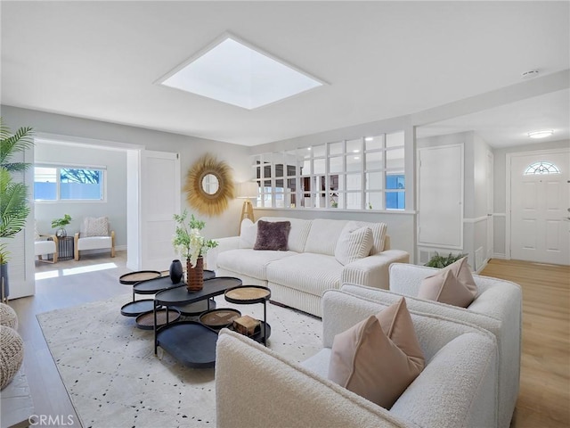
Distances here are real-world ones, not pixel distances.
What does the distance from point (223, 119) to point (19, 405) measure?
3620 millimetres

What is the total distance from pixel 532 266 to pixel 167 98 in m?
6.48

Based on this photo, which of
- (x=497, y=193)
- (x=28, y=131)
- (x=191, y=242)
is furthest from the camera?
(x=497, y=193)

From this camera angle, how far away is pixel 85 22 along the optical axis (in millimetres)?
1879

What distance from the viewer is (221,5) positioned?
1.71 metres

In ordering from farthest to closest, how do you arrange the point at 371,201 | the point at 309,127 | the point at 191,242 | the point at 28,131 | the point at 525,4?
the point at 371,201
the point at 309,127
the point at 28,131
the point at 191,242
the point at 525,4

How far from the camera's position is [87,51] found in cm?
222

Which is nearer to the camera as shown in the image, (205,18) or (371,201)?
(205,18)

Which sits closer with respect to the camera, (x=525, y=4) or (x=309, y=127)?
(x=525, y=4)

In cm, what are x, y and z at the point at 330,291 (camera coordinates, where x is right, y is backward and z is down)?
(24, -153, 41)

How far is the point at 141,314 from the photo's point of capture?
273 cm

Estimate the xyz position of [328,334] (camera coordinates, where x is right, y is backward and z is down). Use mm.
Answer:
(223, -1487, 622)

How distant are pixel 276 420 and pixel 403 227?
3583mm

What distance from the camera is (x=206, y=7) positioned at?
1735 mm

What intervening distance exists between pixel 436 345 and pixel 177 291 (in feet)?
6.77

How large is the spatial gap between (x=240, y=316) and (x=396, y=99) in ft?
9.42

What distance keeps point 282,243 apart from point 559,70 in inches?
134

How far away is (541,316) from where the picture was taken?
3029 mm

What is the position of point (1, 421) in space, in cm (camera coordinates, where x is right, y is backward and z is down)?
(-103, -105, 75)

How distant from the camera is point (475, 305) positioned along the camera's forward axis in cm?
137

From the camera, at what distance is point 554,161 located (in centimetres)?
522

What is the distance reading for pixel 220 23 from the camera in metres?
1.89

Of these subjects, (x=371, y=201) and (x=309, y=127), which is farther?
(x=371, y=201)
